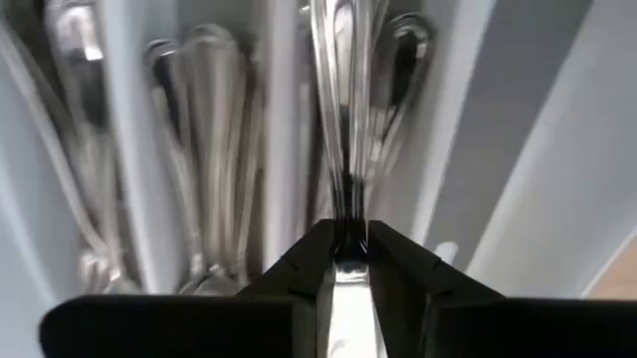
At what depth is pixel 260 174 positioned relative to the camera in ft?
0.471

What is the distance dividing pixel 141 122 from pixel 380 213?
110mm

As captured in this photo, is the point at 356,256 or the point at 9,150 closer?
the point at 356,256

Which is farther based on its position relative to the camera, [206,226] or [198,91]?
[206,226]

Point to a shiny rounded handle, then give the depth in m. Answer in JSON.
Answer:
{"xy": [347, 149], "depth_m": 0.113}

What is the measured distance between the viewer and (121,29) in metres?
0.113

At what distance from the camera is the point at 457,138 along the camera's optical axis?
14.2cm

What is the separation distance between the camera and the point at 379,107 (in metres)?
0.128

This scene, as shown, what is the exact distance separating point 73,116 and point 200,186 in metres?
0.060

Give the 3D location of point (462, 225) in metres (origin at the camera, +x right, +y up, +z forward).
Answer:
(0.073, -0.022, 0.165)

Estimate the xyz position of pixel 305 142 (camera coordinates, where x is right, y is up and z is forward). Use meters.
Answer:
(-0.006, 0.016, 0.130)

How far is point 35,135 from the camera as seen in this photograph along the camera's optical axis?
0.462 ft

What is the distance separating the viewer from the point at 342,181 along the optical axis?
0.369 ft

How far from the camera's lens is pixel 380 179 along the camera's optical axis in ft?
0.470

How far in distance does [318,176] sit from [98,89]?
9.7cm

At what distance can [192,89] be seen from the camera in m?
0.130

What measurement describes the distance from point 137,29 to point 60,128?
63 millimetres

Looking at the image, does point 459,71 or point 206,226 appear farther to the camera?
point 206,226
